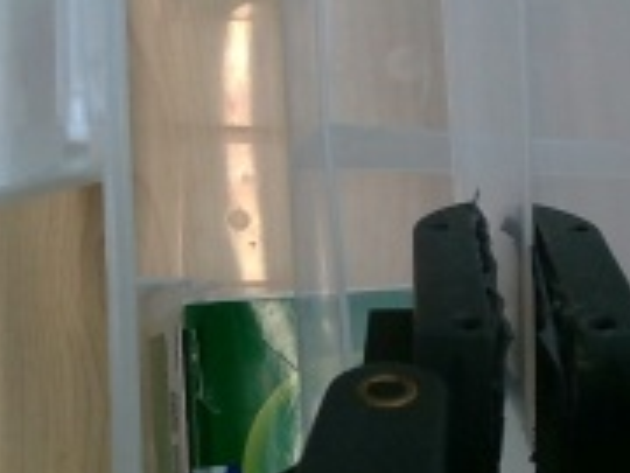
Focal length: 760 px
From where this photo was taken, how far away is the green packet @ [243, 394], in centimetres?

17.5cm

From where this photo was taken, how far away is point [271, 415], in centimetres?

17.6cm

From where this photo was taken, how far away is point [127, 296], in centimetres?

15.6cm

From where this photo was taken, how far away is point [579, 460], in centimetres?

7.6cm

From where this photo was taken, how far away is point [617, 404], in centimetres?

7.4cm

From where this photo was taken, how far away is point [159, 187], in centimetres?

26.4cm

